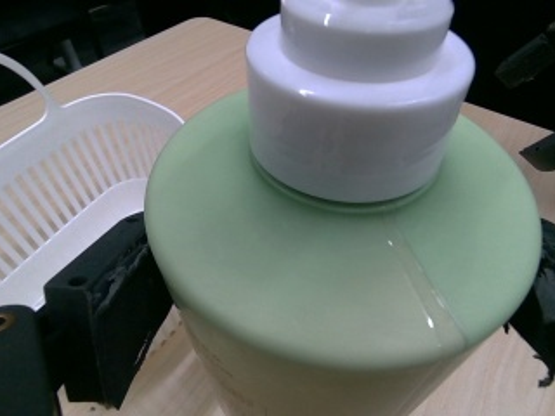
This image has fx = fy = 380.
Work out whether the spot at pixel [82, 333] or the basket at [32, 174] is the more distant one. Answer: Looks like the basket at [32, 174].
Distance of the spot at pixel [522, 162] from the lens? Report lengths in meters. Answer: Depth: 0.352 meters.
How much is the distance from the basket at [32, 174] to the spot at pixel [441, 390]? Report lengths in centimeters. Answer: I get 27.5 centimeters.
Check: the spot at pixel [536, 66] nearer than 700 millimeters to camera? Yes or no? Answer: yes
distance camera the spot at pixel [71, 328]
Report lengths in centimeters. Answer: 6.4 centimeters, roughly.
